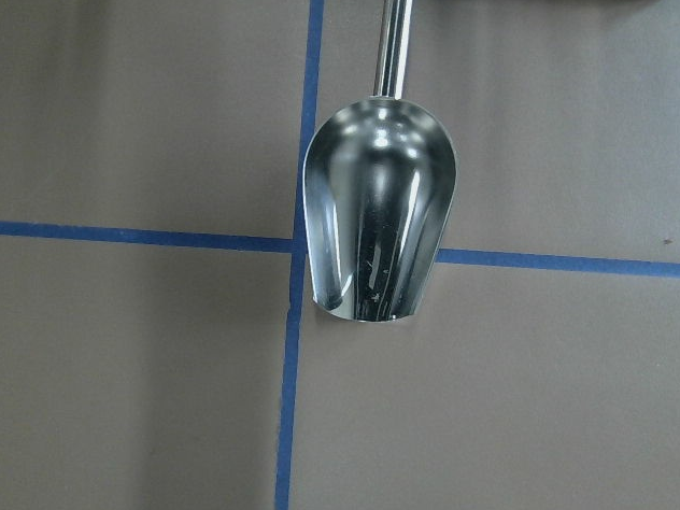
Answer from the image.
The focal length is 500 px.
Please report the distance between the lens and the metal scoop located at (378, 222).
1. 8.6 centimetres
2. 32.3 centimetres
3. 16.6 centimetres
2. 32.3 centimetres
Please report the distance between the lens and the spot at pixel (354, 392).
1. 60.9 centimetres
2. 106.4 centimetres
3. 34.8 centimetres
3. 34.8 centimetres
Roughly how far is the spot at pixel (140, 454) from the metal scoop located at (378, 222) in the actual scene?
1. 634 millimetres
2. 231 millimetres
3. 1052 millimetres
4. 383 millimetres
2. 231 millimetres
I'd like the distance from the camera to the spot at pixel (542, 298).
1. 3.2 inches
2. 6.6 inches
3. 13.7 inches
3. 13.7 inches
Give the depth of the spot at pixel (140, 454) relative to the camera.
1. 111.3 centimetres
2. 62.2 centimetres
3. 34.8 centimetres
3. 34.8 centimetres
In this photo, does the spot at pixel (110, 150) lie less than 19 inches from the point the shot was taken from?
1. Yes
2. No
1. Yes
